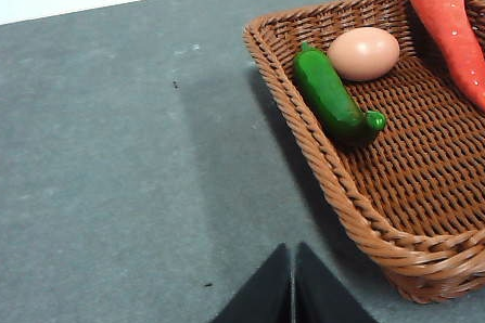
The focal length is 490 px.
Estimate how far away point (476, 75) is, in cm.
36.0
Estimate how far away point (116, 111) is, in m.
0.438
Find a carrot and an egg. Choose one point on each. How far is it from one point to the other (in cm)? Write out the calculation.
Carrot: at (458, 35), depth ≈ 37.7 cm
Egg: at (361, 54), depth ≈ 39.1 cm
Offset across the image ≈ 7.3 cm
Depth offset = 39.1 − 37.7 = 1.4 cm
Distance = √(offset across the image² + depth offset²) = √(7.3² + 1.4²) = 7.4 cm
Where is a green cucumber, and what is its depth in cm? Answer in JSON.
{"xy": [331, 98], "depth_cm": 34.8}
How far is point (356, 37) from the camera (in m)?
0.398
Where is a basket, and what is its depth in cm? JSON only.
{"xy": [372, 224], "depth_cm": 20.6}
